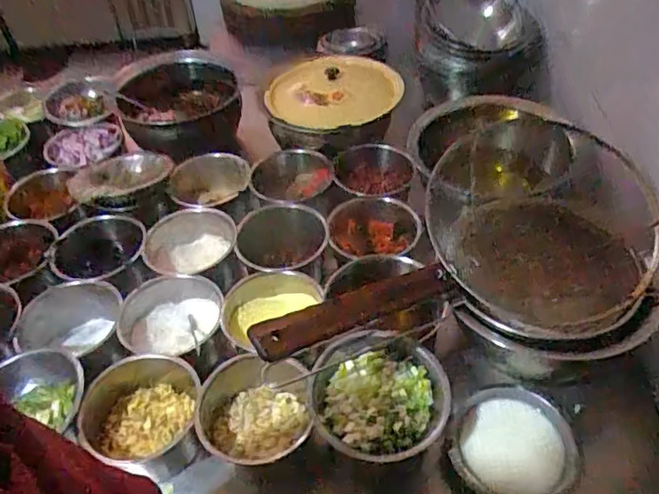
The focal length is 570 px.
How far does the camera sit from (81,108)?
4.193 feet

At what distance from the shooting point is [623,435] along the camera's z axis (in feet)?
2.381

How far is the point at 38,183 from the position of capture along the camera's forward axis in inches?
41.18

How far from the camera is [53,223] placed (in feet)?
3.283

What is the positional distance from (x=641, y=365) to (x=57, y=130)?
1.175 m

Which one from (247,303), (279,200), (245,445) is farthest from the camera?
(279,200)

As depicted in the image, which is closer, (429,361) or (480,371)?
(429,361)

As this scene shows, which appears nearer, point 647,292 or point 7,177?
point 647,292

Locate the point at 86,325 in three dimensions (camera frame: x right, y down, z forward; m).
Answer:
(-0.395, 0.127, 0.932)

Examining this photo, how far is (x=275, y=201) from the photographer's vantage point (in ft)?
3.352

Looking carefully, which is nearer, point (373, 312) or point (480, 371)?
point (373, 312)

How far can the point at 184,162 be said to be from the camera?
3.529 feet

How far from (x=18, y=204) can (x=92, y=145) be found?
19.8cm

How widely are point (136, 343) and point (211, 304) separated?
0.129 m

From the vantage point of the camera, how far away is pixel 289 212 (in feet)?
3.370

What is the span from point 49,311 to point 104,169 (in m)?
0.322

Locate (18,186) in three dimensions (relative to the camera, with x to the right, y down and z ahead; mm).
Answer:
(-558, -109, 1032)

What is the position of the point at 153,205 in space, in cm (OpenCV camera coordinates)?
(-31.6, -7.5, 102.9)

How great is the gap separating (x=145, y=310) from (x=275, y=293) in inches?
8.49

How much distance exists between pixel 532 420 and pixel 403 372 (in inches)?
7.22

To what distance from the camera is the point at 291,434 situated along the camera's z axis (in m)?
0.761

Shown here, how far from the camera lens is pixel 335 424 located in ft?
2.246

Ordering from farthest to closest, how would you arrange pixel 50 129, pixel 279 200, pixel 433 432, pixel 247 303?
pixel 50 129
pixel 279 200
pixel 247 303
pixel 433 432
